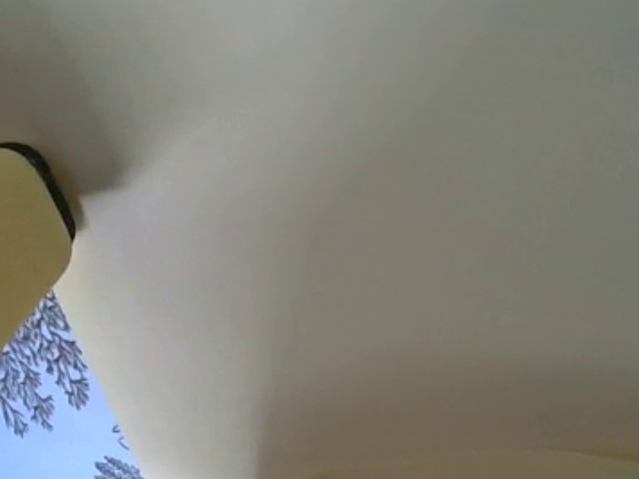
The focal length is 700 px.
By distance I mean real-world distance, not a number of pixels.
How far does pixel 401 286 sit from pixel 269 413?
2.8cm

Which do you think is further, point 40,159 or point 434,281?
point 40,159

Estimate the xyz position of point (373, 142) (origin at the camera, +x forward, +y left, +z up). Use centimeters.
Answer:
(6.7, -0.5, 0.9)

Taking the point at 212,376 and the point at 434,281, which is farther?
the point at 212,376

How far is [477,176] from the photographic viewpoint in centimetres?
6.2

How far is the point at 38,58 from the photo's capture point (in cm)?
9.1

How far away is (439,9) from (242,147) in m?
0.026

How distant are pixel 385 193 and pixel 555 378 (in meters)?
0.023

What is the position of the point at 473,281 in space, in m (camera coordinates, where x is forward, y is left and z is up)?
(0.065, -0.014, -0.004)

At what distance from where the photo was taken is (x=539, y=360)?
63mm

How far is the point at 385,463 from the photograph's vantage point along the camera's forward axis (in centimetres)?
7.7

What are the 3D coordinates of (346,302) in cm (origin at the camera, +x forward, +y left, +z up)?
(7.4, -0.3, -0.7)

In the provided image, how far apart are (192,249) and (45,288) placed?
0.018m

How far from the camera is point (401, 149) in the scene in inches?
2.56

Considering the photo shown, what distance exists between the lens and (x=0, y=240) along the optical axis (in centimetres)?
7.3

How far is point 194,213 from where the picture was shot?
0.083 m

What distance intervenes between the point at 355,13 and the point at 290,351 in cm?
3.8

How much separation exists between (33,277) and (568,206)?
0.055 meters

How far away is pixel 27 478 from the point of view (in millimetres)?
134

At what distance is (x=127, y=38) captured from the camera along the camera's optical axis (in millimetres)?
81
